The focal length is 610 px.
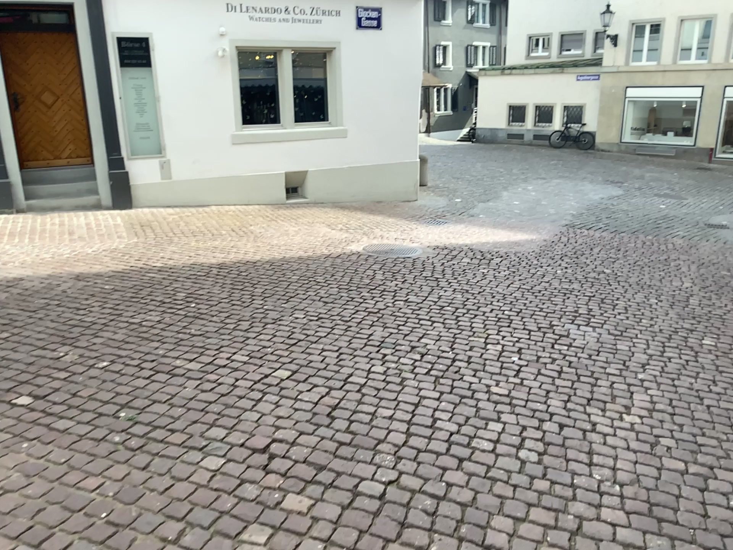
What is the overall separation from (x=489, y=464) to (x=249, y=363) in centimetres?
164

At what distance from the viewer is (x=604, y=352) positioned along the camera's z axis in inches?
167

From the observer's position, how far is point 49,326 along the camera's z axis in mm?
4250

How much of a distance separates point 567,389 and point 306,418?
1.58 m

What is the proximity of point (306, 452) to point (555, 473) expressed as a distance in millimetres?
1117

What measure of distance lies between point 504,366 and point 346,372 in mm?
1021

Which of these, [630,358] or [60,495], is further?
[630,358]

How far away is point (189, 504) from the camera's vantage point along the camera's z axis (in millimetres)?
2342

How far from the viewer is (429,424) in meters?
3.08

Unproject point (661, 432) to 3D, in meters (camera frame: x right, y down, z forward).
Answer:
(1.54, 0.81, 3.12)

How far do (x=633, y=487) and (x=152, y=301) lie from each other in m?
3.76

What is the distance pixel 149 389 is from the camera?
3.31 metres

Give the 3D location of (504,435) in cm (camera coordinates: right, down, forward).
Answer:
(71, 79, 299)

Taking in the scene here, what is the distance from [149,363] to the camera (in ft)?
12.0

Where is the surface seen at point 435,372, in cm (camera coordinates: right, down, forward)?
(46, 60, 373)

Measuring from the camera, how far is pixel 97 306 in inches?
187

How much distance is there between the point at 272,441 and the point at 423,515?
83cm

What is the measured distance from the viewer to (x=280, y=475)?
8.44 ft

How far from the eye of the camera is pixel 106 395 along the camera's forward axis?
3.20m
